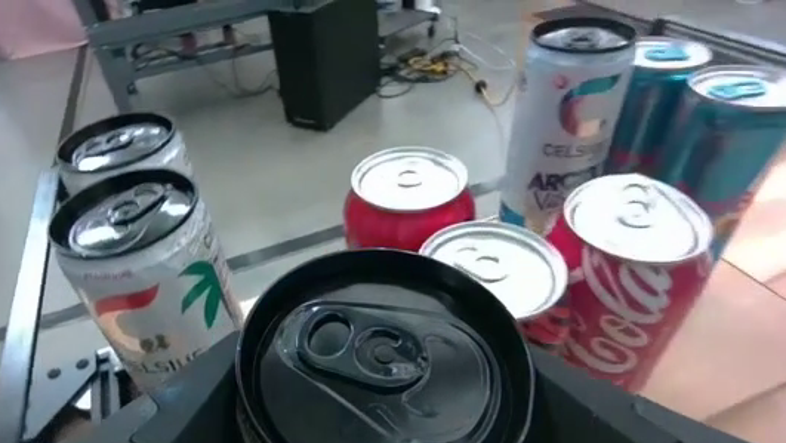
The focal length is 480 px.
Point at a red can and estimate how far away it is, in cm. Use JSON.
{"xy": [631, 234], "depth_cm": 18.2}
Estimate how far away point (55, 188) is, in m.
0.221
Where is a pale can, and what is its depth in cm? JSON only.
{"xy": [579, 60], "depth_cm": 24.2}
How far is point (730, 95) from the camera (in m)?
0.235
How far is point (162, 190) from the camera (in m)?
0.181
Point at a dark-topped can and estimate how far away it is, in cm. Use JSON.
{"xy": [131, 141], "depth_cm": 21.6}
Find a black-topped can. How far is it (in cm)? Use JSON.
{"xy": [384, 371], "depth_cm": 8.5}
